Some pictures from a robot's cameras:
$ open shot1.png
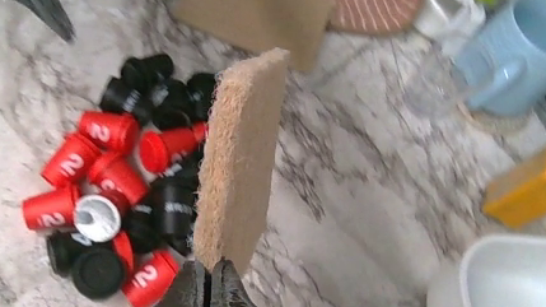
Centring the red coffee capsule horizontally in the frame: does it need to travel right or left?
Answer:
Right.
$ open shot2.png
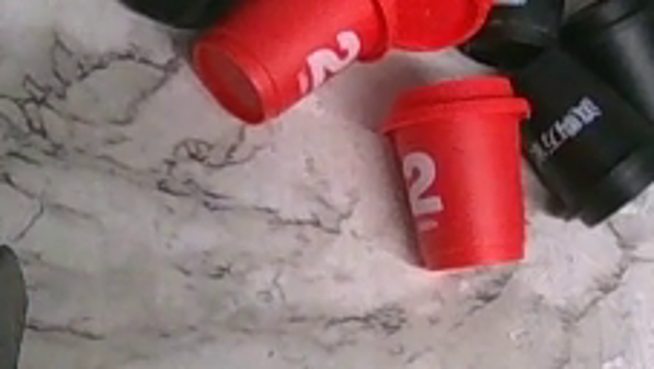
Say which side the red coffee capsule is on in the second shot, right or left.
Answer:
Right.
